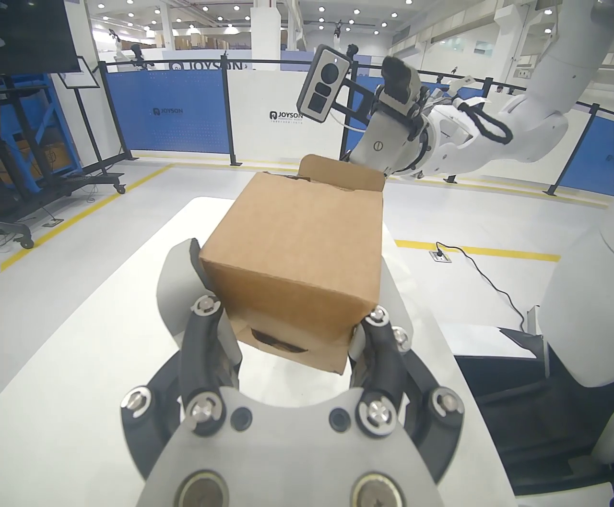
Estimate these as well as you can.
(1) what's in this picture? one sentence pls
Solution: A robot gripper is holding a brown cardboard box over a white table, with another white robot arm nearby in a large indoor workspace.
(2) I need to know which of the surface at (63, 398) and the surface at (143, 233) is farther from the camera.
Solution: the surface at (143, 233)
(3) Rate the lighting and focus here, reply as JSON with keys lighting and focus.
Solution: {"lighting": "bright, indoor overhead lights", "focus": "mostly clear, slightly soft"}
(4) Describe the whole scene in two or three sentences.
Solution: A two-jaw gripper in the foreground grips a brown cardboard box above a white tabletop, and a second white robot arm reaches in from the upper right. Behind them is a pale floor with yellow lines, fenced by blue and white Joyson panels. A dark screen and a blue rack stand on the left.
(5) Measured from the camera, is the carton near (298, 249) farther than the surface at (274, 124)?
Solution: nope
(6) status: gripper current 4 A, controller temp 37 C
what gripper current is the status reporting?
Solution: The gripper current is 4 A.
